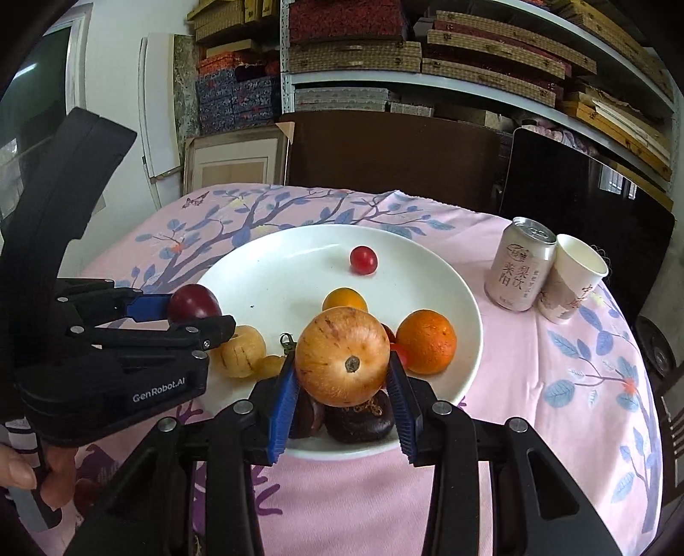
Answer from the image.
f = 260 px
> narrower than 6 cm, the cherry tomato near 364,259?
Yes.
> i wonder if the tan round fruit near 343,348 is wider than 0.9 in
Yes.
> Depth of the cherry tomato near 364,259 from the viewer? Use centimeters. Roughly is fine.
Roughly 27 cm.
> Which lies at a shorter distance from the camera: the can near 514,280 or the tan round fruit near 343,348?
The tan round fruit.
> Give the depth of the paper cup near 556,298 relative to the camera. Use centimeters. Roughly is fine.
Roughly 21 cm.
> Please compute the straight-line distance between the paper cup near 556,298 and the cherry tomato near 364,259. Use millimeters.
Roughly 218 mm.
